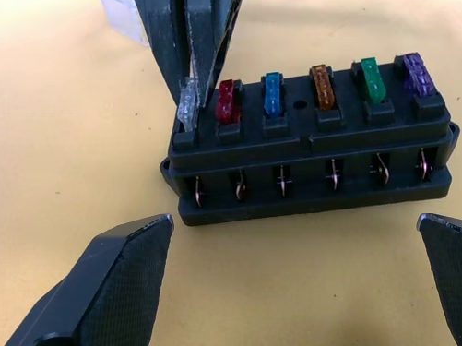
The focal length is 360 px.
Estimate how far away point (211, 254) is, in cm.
12.6
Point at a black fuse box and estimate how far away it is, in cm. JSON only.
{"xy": [363, 152], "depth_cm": 11.9}
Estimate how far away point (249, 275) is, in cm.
12.0
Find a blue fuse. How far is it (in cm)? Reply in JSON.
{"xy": [273, 103], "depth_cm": 11.9}
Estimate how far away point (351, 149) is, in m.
0.120
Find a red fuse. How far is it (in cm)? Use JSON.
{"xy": [228, 108], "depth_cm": 11.8}
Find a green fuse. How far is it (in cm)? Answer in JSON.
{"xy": [375, 87], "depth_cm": 11.8}
